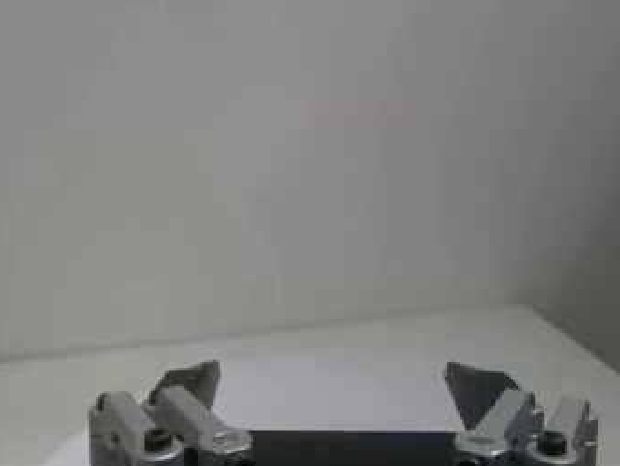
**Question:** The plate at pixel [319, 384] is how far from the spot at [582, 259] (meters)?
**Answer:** Approximately 0.368 m

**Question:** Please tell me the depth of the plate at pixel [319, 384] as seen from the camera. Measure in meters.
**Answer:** Approximately 0.487 m

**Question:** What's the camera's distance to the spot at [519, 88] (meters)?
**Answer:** Approximately 0.646 m

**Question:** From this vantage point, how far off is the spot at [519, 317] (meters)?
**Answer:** Approximately 0.636 m

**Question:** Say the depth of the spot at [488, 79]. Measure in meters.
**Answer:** Approximately 0.644 m

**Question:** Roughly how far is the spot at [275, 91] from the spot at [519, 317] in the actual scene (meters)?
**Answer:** Approximately 0.352 m

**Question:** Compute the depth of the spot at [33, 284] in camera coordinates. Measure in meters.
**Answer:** Approximately 0.684 m

